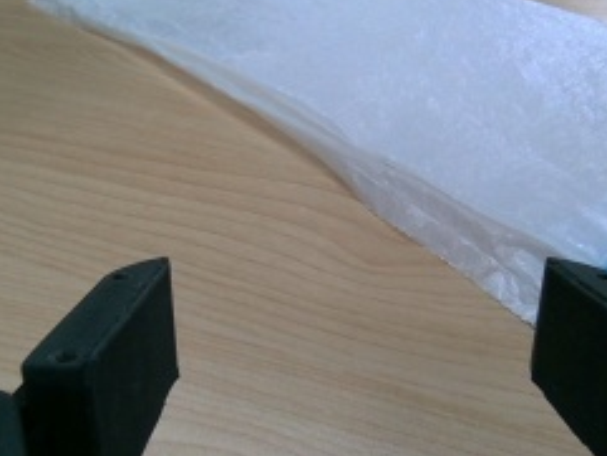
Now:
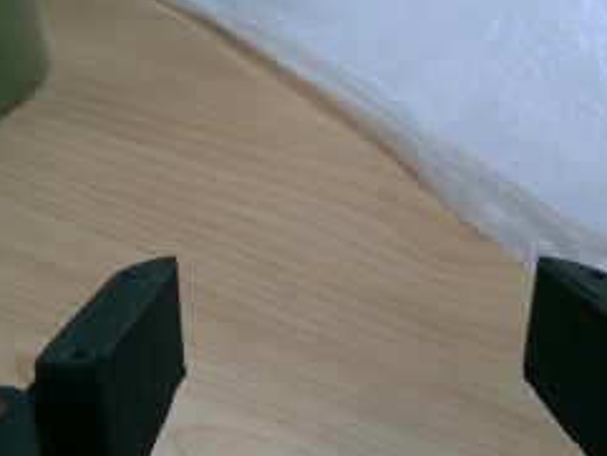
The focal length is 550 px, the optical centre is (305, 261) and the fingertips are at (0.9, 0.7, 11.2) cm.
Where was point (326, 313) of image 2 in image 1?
[262, 324]
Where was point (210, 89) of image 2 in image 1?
[147, 117]
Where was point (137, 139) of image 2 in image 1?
[76, 172]
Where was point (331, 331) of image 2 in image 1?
[267, 340]
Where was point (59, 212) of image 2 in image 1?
[3, 248]
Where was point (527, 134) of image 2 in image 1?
[451, 139]
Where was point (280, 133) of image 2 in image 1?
[218, 155]
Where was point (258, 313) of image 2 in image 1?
[197, 329]
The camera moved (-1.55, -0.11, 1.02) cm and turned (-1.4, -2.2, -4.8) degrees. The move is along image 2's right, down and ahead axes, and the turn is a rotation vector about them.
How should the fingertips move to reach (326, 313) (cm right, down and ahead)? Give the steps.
Match in image 1: (262, 324)
Lens distortion: small
Without the rotation = (262, 324) rotated by (1.4, 2.2, 4.8) degrees = (279, 307)
Parallax in x = 279 - 326 = -47 px
Pixels from centre = 279 - 305 = -26 px
Depth = (focal length * move right - pixels from centre * move ahead) / parallax = (550 * (-1.55) - (-26) * 1.02) / (-47) = (-852.5 - (-26.52)) / (-47) = -825.98 / (-47) = 17.6 cm
Right of the camera = (x - centre x) * depth / focal length = (326 - 305) * 17.6 / 550 = 0.7 cm
Down from the camera = (y - centre y) * depth / focal length = (313 - 261) * 17.6 / 550 = 1.7 cm
From the fingertips = (right, down, depth) - fingertips = (0.7, 1.7, 17.6) - (0.9, 0.7, 11.2) = (-0.2, 1.0, 6.4) cm
Between the fingers? no
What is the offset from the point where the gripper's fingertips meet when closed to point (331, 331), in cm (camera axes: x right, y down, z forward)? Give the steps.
Match in image 1: (267, 340)
Lens distortion: small
Without the rotation = (267, 340) rotated by (1.4, 2.2, 4.8) degrees = (282, 324)
Parallax in x = 282 - 331 = -49 px
Pixels from centre = 282 - 305 = -23 px
Depth = (focal length * move right - pixels from centre * move ahead) / parallax = (550 * (-1.55) - (-23) * 1.02) / (-49) = (-852.5 - (-23.46)) / (-49) = -829.04 / (-49) = 16.9 cm
Right of the camera = (x - centre x) * depth / focal length = (331 - 305) * 16.9 / 550 = 0.8 cm
Down from the camera = (y - centre y) * depth / focal length = (331 - 261) * 16.9 / 550 = 2.2 cm
From the fingertips = (right, down, depth) - fingertips = (0.8, 2.2, 16.9) - (0.9, 0.7, 11.2) = (-0.1, 1.5, 5.7) cm
Between the fingers? no
